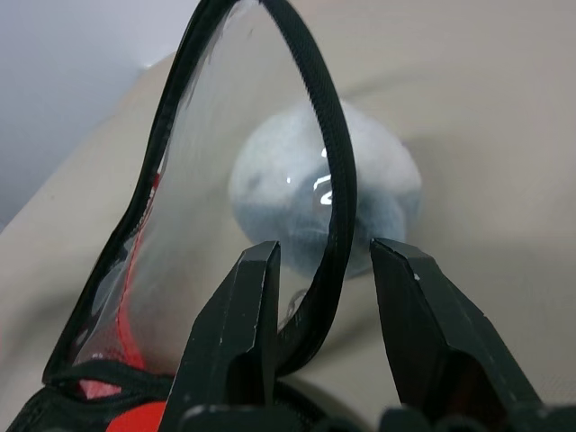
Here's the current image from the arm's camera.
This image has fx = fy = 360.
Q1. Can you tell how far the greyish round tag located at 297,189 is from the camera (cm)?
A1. 11.4 centimetres or so.

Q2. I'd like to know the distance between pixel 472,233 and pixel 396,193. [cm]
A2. I get 4.6 centimetres.

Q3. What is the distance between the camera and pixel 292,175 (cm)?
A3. 11.5 centimetres from the camera.

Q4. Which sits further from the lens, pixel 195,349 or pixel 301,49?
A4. Pixel 301,49 is the farther one.

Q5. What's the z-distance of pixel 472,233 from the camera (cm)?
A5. I'd say 14.0 centimetres.

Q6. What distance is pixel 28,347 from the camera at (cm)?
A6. The camera is 28.3 centimetres from pixel 28,347.

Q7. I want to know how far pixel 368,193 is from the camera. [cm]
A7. Looks like 11.4 centimetres.

